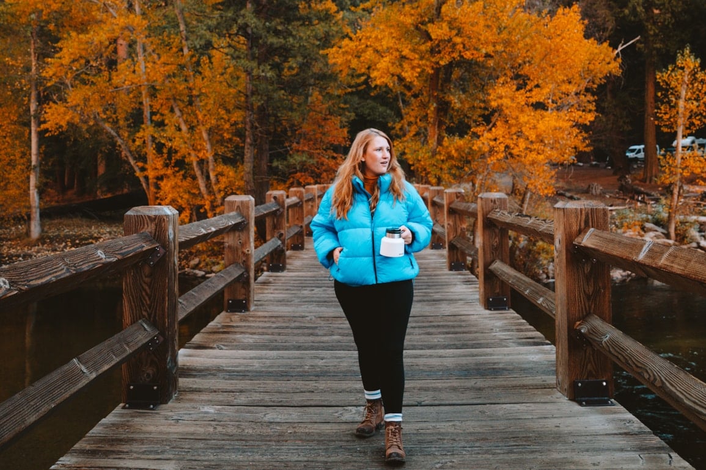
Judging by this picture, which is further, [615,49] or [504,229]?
[615,49]

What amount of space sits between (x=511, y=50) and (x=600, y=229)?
18.6 m

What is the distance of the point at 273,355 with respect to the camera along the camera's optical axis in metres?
4.84

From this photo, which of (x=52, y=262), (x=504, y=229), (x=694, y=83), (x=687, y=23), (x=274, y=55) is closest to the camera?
(x=52, y=262)

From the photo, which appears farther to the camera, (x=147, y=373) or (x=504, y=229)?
(x=504, y=229)

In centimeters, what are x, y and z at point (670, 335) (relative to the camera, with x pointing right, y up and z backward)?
(708, -224, -1444)

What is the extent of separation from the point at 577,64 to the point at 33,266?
22.2 meters

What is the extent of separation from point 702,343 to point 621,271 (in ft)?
27.1

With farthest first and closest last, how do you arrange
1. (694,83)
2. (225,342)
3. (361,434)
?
(694,83)
(225,342)
(361,434)

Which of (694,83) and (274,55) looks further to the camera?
(694,83)

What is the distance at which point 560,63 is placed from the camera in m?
21.8

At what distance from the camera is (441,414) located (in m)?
3.61

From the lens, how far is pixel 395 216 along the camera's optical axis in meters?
3.24

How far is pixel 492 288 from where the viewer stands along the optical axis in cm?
640

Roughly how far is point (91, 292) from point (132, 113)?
10.3 meters

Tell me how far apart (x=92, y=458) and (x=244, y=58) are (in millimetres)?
17814

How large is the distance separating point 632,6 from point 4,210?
2923 centimetres

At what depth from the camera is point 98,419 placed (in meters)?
10.4

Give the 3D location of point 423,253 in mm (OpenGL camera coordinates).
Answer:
(1190, -313, -10859)

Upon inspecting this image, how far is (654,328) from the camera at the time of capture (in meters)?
15.0

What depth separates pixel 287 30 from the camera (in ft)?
62.5

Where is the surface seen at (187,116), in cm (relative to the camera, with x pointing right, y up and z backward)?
(-617, 442, -2419)

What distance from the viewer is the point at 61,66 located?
80.4 feet
